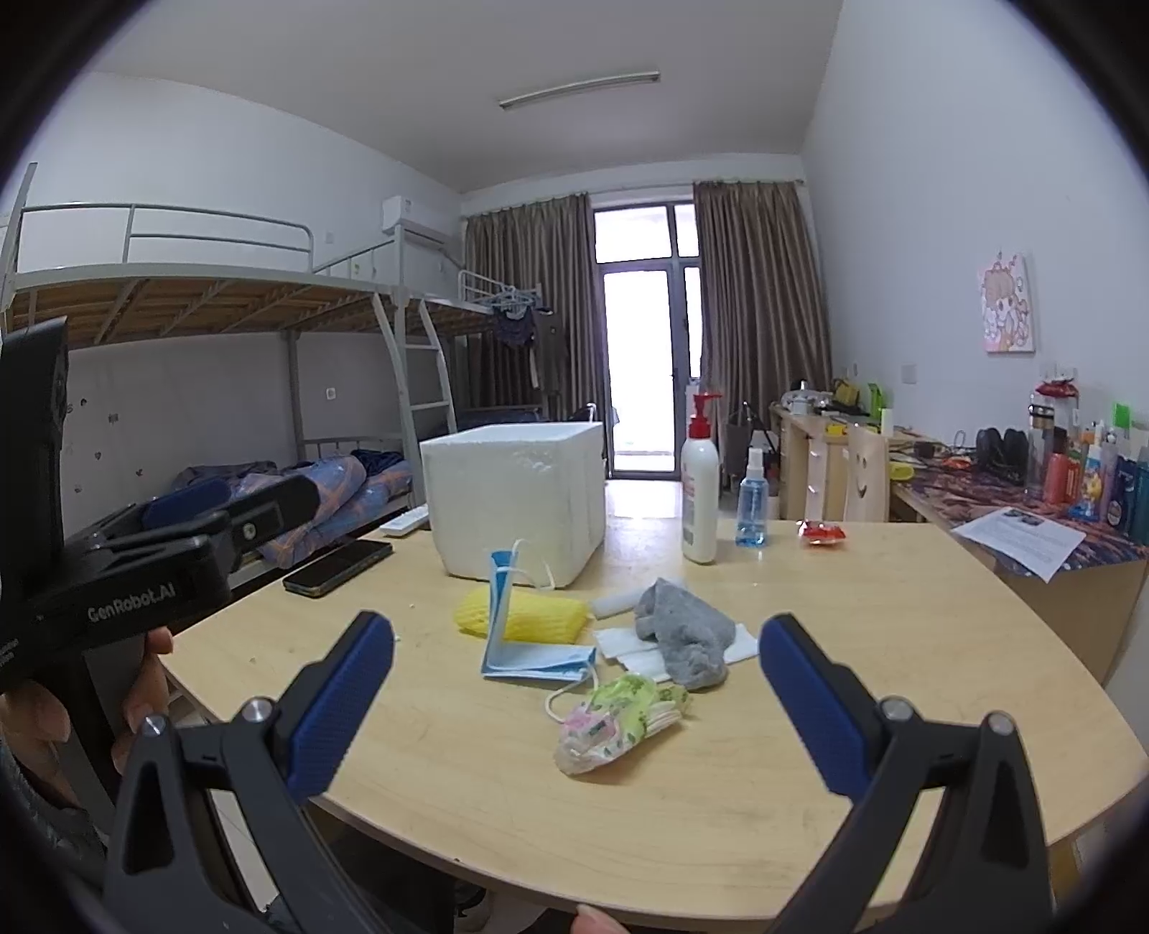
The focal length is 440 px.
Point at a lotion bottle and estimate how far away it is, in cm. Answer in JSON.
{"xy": [698, 488], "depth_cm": 47.4}
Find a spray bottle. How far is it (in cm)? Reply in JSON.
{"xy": [751, 507], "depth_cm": 52.0}
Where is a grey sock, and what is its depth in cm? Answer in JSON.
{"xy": [681, 636], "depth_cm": 31.0}
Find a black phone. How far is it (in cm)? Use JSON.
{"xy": [338, 565], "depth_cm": 49.5}
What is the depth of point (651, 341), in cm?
370.4
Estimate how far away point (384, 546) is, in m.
0.56
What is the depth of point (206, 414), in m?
1.70
